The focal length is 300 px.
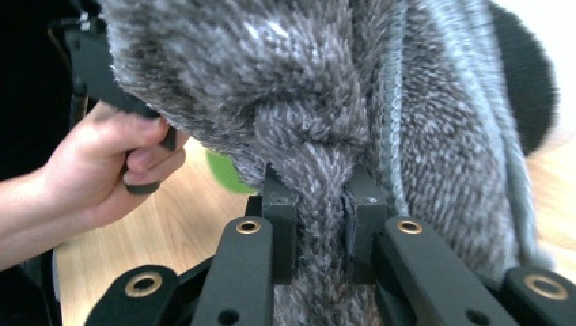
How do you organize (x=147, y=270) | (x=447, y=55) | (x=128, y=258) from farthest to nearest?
(x=128, y=258) → (x=447, y=55) → (x=147, y=270)

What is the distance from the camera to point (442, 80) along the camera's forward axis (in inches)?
3.96

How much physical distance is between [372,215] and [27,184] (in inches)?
9.20

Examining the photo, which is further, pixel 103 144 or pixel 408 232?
pixel 103 144

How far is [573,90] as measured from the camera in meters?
0.262

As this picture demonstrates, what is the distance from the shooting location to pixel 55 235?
224mm

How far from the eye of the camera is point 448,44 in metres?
0.102

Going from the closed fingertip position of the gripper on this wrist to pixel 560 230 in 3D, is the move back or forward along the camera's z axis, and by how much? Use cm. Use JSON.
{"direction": "forward", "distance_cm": 8.9}

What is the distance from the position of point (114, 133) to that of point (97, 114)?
0.75 inches

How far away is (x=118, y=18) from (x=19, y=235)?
0.240m

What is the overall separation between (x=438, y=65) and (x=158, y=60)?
8.9cm

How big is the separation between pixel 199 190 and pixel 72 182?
0.137 metres

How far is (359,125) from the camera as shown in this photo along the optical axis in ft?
0.275

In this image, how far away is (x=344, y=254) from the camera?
0.083 meters

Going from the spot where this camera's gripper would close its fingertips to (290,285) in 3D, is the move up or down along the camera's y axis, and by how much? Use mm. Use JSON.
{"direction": "down", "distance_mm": 29}

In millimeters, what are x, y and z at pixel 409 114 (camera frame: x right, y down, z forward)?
(42, -17, 101)

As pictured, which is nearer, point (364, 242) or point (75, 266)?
point (364, 242)

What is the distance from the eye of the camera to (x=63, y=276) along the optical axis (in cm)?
29.9

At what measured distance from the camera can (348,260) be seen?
0.081 m

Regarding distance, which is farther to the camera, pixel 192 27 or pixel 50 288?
pixel 50 288

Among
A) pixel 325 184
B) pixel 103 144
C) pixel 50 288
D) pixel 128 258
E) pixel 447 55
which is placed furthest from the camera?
pixel 50 288

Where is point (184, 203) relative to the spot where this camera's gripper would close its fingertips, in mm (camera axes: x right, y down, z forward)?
(-117, 36, 198)

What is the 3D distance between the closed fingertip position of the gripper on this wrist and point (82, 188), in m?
0.161

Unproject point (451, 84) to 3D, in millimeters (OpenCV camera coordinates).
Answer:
(56, -26, 99)

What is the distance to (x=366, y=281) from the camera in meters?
0.080

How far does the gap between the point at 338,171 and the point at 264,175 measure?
0.025m

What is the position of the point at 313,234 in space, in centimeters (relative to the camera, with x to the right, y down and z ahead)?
(0.7, 2.0, 8.1)
